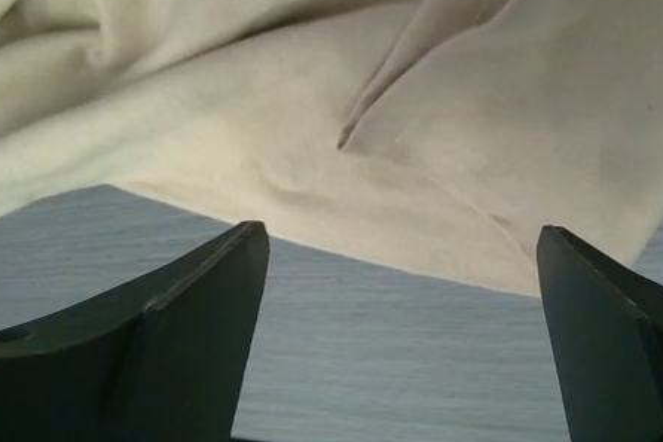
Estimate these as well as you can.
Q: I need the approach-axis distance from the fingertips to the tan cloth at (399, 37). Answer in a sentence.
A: For the fingertips to be even with the tan cloth at (399, 37), the arm must advance 0.060 m.
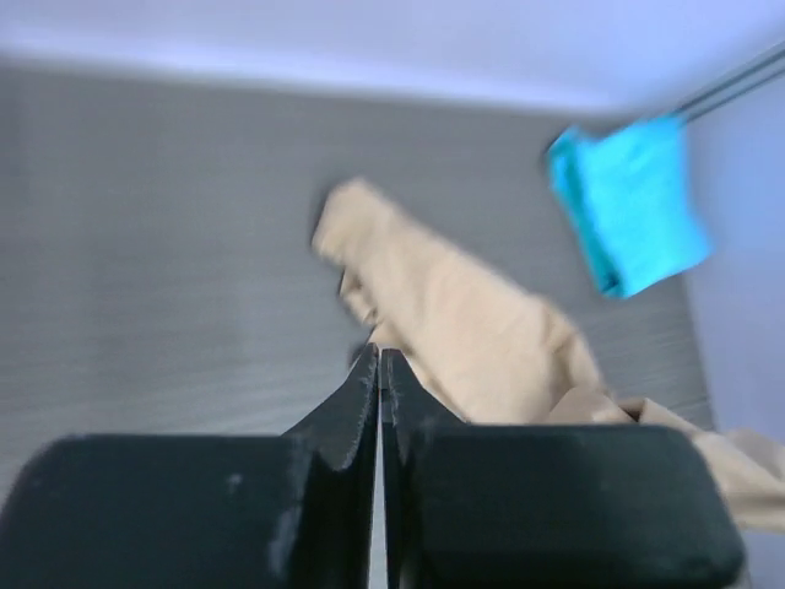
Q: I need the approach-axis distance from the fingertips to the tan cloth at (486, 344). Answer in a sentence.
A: For the fingertips to be even with the tan cloth at (486, 344), the arm must advance 0.206 m.
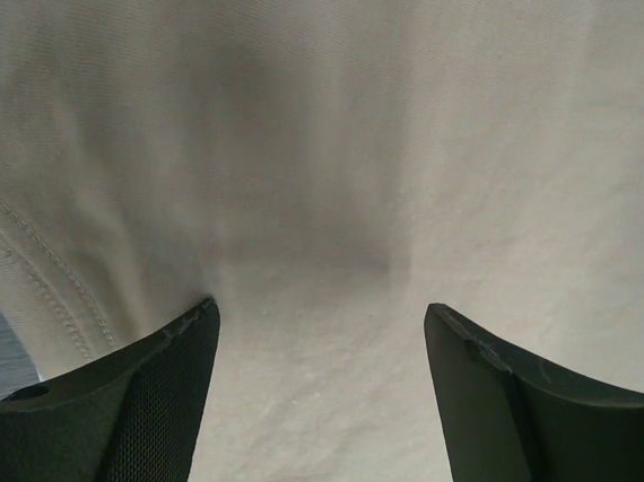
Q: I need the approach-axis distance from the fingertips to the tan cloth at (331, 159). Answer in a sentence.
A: For the fingertips to be even with the tan cloth at (331, 159), the arm must advance 0.031 m.
